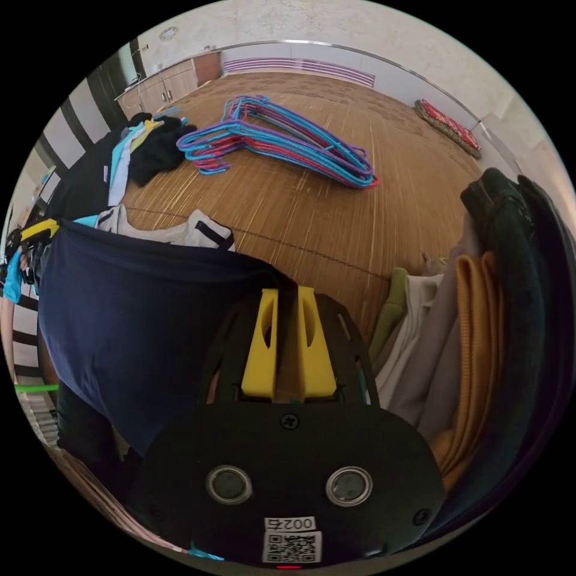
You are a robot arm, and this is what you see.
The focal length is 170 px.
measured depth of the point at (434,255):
0.366 metres
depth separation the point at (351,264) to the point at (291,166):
0.059 metres
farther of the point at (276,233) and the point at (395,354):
the point at (276,233)
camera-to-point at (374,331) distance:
0.314 metres
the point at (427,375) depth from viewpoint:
0.156 metres
